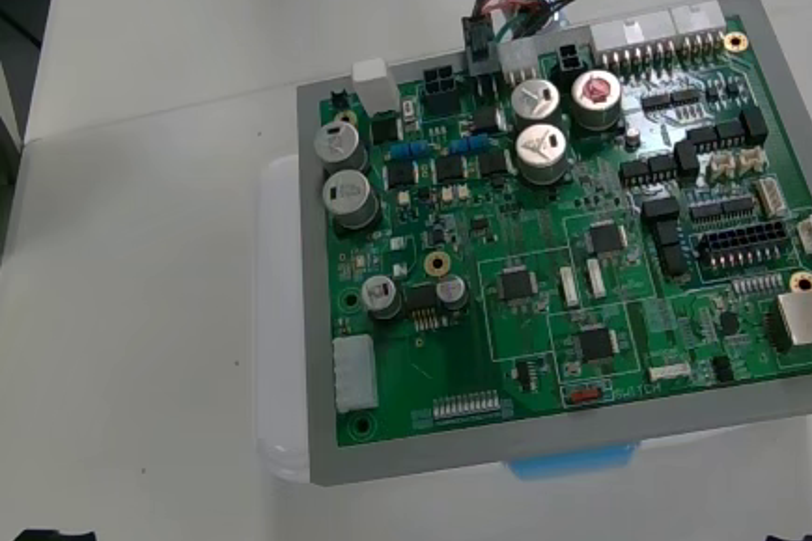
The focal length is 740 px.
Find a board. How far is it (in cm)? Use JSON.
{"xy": [644, 331], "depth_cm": 24.1}
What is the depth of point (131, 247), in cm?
46.0
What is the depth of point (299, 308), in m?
0.304
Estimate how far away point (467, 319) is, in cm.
25.4
